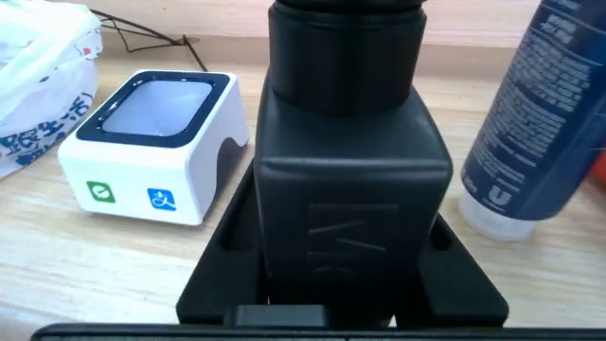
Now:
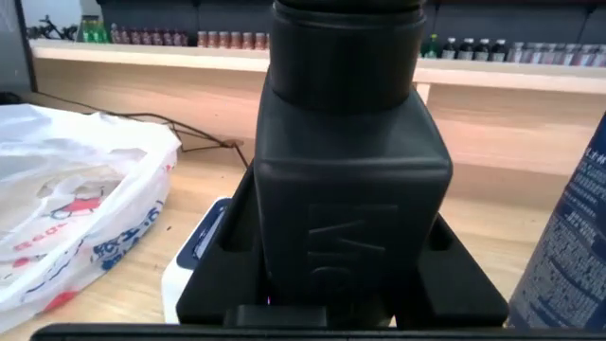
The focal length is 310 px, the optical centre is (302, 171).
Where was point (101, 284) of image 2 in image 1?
[18, 178]
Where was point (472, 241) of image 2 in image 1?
[442, 116]
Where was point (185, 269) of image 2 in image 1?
[88, 141]
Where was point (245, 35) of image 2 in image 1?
out of view
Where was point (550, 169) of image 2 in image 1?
hidden
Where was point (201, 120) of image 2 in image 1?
[147, 17]
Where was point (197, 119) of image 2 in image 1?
[143, 17]
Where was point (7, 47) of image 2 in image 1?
out of view
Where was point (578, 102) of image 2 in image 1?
out of view
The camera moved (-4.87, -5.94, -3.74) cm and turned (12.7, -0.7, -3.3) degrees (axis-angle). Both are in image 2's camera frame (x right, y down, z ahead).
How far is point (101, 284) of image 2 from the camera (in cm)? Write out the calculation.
Same point in image 1: (18, 178)
Lens distortion: small
With the camera's turn undone = (18, 178) rotated by (-12.7, 0.7, 3.3) degrees = (16, 231)
Disparity in x = 16 − 101 = -85 px
Pixels from centre = 16 − 302 = -286 px
Depth = (focal length × move right − pixels from centre × move ahead) / disparity = (310 × (-4.87) − (-286) × (-3.74)) / (-85) = (-1509.7 − 1069.64) / (-85) = -2579.34 / (-85) = 30.3 cm
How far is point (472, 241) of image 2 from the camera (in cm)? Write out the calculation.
Same point in image 1: (442, 116)
Lens distortion: small
With the camera's turn undone = (442, 116) rotated by (-12.7, 0.7, 3.3) degrees = (446, 193)
Disparity in y = 193 − 241 = -48 px
Pixels from centre = 193 − 171 = 22 px
Depth = (focal length × move down − pixels from centre × move ahead) / disparity = (310 × (-5.94) − 22 × (-3.74)) / (-48) = (-1841.4 − (-82.28)) / (-48) = -1759.12 / (-48) = 36.6 cm
